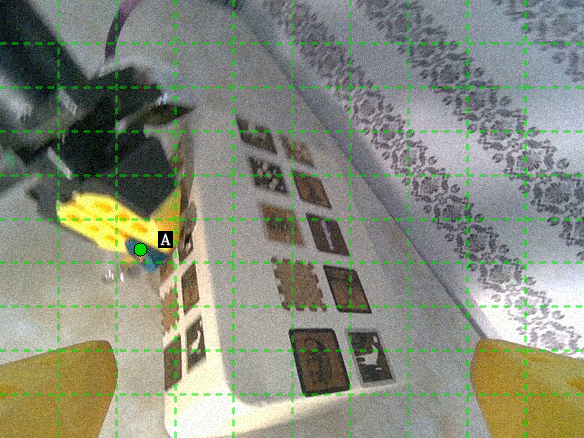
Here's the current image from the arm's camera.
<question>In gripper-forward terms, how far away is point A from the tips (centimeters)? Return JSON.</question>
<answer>{"value_cm": 11.9}</answer>
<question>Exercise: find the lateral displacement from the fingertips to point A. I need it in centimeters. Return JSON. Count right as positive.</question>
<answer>{"right_cm": -9.2}</answer>
